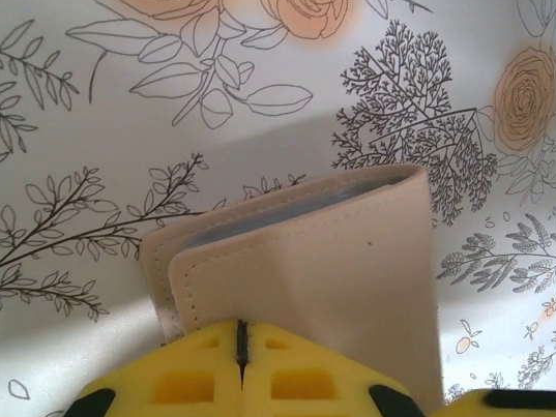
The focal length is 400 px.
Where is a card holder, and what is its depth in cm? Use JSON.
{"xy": [323, 259], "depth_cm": 9.5}
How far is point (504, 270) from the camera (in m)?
0.174
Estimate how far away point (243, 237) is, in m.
0.089
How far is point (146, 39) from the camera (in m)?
0.092
